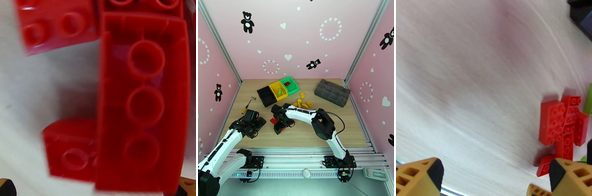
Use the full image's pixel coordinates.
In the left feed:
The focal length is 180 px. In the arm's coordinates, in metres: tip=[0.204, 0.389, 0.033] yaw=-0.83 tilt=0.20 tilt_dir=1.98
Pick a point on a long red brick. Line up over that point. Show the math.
Long red brick: at (142, 110)
Going straight down, the gripper lands at: (98, 163)
Error right in the image: about 0.019 m
Error up in the image: about 0.055 m
Image right, in the arm's axes = (cos(yaw), sin(yaw)) = (cos(-0.83), sin(-0.83)) = (0.675, -0.738)
Image up, in the arm's axes = (-sin(yaw), cos(yaw)) = (0.738, 0.675)
Move = error right * image right + error up * image up = 0.019 * (0.675, -0.738) + 0.055 * (0.738, 0.675) = (0.053, 0.023) m
Goal = tip + move = (0.204, 0.389) + (0.053, 0.023) = (0.257, 0.412) m
Length of the move = sqrt(0.053^2 + 0.023^2) = 0.058 m
Lined up to begin with (within 0.02 m)? 0.058 >= 0.02, so no
